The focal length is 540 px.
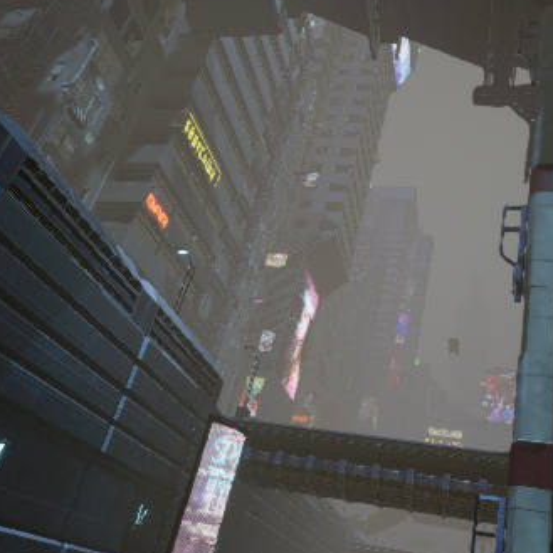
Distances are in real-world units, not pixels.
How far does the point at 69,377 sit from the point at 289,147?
52.1 metres

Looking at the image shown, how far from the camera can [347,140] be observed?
238 feet

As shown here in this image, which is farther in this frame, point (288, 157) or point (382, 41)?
point (288, 157)

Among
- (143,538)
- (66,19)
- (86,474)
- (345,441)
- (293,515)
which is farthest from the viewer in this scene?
(66,19)

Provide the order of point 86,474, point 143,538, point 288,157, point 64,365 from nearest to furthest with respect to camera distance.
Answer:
point 64,365 < point 86,474 < point 143,538 < point 288,157

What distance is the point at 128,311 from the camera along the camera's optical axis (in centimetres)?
1642

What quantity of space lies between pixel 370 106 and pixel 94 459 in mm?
70640

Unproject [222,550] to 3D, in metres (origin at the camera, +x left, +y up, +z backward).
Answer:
(2.30, -11.54, -21.42)

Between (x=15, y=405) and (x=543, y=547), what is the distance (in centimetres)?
1183

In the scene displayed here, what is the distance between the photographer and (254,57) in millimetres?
45988

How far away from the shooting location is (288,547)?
2847cm

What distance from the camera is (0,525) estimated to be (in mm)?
11968

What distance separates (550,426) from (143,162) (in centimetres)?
2838

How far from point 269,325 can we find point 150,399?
42434mm

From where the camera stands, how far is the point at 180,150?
36911mm

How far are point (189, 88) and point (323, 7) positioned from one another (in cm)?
949

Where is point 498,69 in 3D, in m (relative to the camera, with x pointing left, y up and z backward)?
(-11.07, 9.97, -27.68)

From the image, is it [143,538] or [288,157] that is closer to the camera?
[143,538]

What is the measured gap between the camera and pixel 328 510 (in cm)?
3841

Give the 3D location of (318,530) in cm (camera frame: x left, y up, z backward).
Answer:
(-281, -1723, -3408)

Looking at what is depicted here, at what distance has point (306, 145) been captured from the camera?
239ft

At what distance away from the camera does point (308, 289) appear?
7138 cm

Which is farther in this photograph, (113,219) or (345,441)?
(113,219)
